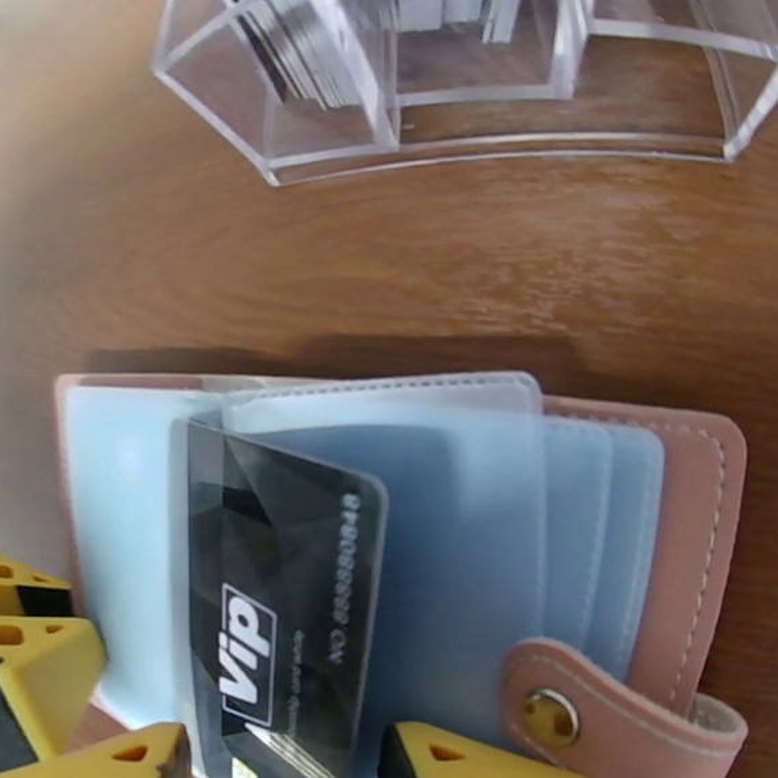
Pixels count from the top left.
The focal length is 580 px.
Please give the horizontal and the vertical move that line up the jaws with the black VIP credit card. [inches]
0.2 in to the left and 0.9 in up
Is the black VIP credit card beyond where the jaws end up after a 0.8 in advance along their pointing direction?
no
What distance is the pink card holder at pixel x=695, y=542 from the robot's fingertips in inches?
approximately 2.7 in
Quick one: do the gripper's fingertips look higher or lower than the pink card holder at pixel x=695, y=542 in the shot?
lower
